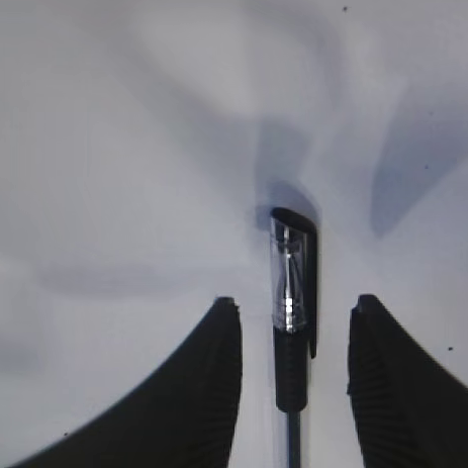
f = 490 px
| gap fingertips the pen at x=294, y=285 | 20 mm |
